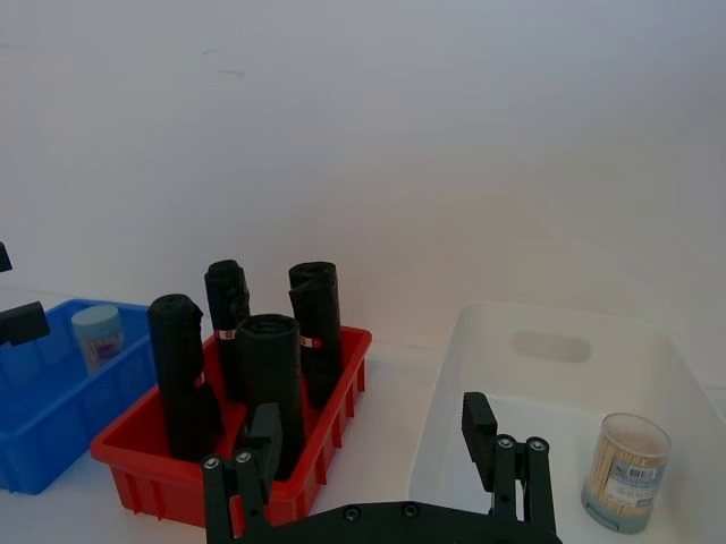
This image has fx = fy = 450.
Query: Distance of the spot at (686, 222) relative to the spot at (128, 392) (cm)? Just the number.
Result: 62.3
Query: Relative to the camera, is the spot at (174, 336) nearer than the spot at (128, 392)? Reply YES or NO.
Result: YES
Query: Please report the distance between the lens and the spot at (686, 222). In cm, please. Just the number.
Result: 46.4
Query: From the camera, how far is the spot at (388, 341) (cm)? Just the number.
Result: 63.0
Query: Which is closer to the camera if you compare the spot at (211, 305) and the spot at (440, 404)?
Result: spot at (440, 404)
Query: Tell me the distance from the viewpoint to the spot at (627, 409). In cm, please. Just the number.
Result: 44.6
